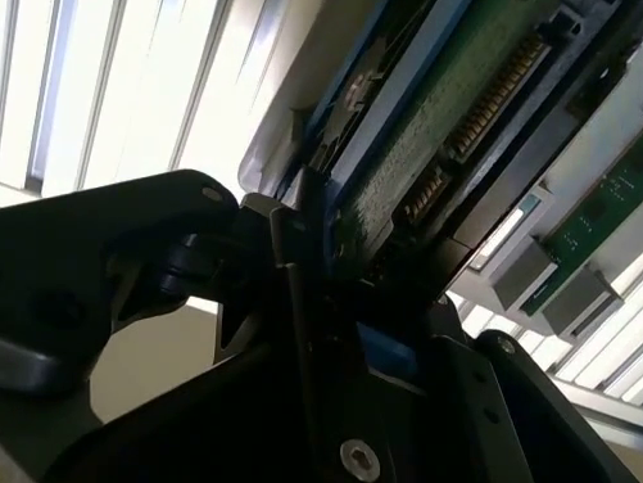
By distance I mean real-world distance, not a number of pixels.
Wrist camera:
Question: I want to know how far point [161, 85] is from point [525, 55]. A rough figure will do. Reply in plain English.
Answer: Straight line: 18 cm.

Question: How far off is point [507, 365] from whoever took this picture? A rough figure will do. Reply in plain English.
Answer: I'd estimate 11 cm.

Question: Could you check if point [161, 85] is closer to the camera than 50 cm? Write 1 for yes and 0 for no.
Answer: 1

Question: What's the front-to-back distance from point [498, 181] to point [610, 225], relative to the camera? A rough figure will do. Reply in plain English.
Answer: Around 13 cm deeper.

